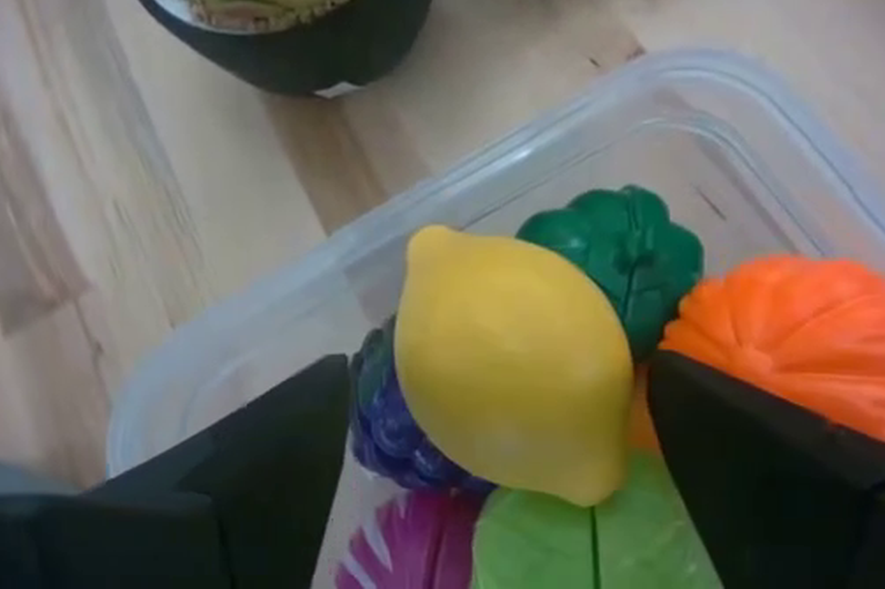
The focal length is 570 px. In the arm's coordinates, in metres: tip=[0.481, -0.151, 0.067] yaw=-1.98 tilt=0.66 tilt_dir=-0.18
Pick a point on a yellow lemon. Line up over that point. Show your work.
Yellow lemon: at (512, 353)
Spot straight below the gripper: (501, 372)
Gap right in the image ≈ 0.002 m
Gap up in the image ≈ 0.002 m
Image right, in the arm's axes = (cos(yaw), sin(yaw)) = (cos(-1.98), sin(-1.98)) = (-0.398, -0.917)
Image up, in the arm's axes = (-sin(yaw), cos(yaw)) = (0.917, -0.398)
Move = gap right × image right + gap up × image up = 0.002 × (-0.398, -0.917) + 0.002 × (0.917, -0.398) = (0.001, -0.003) m
Goal = tip + move = (0.481, -0.151) + (0.001, -0.003) = (0.482, -0.154) m
Length of the move = √(0.001² + (-0.003)²) = 0.003 m
Lined up already (within 0.02 m)? 0.003 < 0.02, so yes
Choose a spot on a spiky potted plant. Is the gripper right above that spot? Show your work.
Spiky potted plant: at (305, 22)
Spot straight below the gripper: (501, 372)
Gap right in the image ≈ -0.054 m
Gap up in the image ≈ 0.099 m
Image right, in the arm's axes = (cos(yaw), sin(yaw)) = (cos(-1.98), sin(-1.98)) = (-0.398, -0.917)
Image up, in the arm's axes = (-sin(yaw), cos(yaw)) = (0.917, -0.398)
Move = gap right × image right + gap up × image up = -0.054 × (-0.398, -0.917) + 0.099 × (0.917, -0.398) = (0.112, 0.010) m
Goal = tip + move = (0.481, -0.151) + (0.112, 0.010) = (0.593, -0.141) m
Length of the move = √(0.112² + 0.010²) = 0.112 m
Lined up (within 0.02 m)? 0.112 ≥ 0.02, so no
